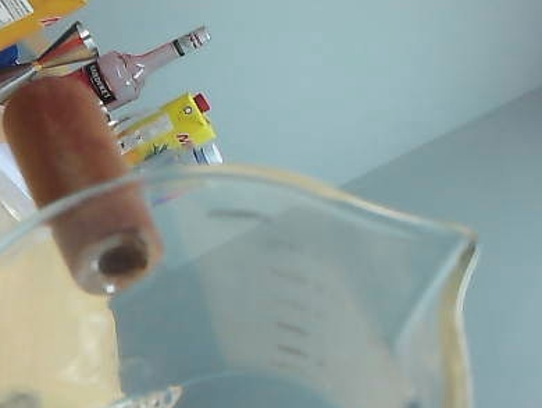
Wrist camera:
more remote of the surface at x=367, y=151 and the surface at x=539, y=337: The surface at x=367, y=151
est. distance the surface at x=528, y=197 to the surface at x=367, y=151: 2 feet
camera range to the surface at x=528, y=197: 7 feet
